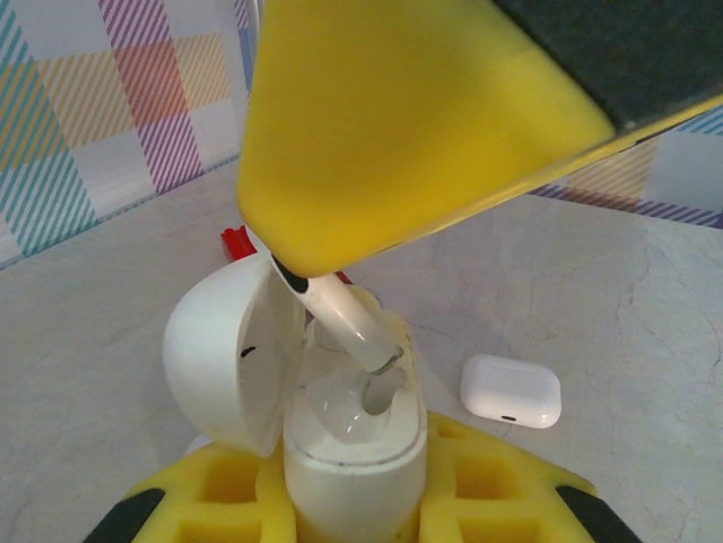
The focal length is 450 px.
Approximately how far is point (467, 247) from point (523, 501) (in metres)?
0.402

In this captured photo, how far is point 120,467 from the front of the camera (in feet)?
0.817

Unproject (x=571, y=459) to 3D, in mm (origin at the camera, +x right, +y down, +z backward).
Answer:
(122, 106, -249)

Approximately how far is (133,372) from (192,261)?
14.5cm

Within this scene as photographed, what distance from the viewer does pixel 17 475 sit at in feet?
0.807

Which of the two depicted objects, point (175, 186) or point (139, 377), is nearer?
point (139, 377)

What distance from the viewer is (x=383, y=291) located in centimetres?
38.6

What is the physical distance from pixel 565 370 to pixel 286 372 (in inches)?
11.28

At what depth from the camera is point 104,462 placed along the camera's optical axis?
0.828 feet

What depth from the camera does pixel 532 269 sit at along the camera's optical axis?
1.344 ft

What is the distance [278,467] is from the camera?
0.065m

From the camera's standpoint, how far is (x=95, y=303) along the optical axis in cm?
37.7

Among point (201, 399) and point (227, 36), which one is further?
point (227, 36)

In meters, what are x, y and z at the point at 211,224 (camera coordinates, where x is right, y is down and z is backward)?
(-0.160, -0.054, -0.495)

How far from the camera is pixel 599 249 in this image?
43.7 cm

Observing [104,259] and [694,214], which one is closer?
[104,259]

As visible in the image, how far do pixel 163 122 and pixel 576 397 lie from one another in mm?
562

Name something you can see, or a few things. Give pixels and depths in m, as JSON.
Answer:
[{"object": "open charging case", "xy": [356, 447], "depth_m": 0.054}, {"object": "closed white case", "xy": [511, 390], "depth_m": 0.265}]
